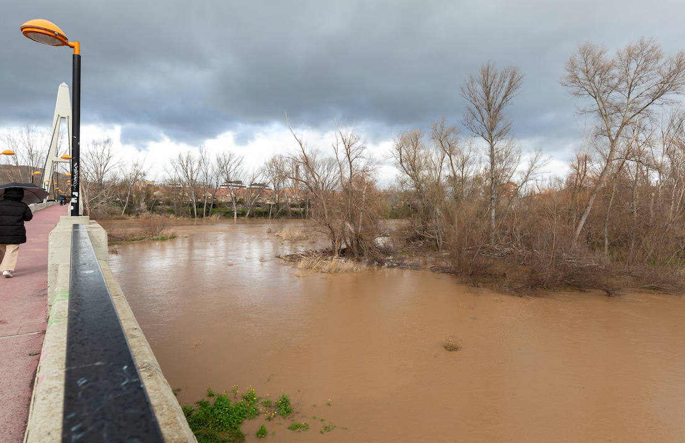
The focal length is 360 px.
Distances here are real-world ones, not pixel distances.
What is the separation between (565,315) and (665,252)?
8.15 meters

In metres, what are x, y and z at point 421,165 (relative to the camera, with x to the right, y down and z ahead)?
(5.52, -3.87, 24.72)

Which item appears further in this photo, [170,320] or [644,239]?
[644,239]

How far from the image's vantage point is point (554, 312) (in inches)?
446

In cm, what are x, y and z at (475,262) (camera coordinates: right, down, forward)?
(548, 168, 1474)

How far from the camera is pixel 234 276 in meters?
15.8

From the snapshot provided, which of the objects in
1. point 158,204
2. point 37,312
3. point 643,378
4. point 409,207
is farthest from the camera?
point 158,204

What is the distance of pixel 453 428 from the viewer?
18.3 ft

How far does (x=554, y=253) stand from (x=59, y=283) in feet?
48.2

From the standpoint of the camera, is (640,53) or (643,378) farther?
(640,53)

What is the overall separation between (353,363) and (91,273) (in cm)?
577

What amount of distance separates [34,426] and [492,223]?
1882 centimetres

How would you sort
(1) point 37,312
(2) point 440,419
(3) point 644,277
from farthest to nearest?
1. (3) point 644,277
2. (2) point 440,419
3. (1) point 37,312

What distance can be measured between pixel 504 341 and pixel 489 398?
2955 millimetres

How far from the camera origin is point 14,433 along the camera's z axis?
2.32 m

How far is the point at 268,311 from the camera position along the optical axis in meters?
11.1

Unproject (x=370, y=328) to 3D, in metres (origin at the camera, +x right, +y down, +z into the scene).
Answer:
(0.79, 2.89, 9.90)

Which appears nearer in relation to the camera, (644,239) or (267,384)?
(267,384)

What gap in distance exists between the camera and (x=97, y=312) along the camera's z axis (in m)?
2.09

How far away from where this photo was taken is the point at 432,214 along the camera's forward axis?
23.3 metres

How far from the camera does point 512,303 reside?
12.1 metres

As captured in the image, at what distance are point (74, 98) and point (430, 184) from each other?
66.1ft

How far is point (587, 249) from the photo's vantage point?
1516 centimetres
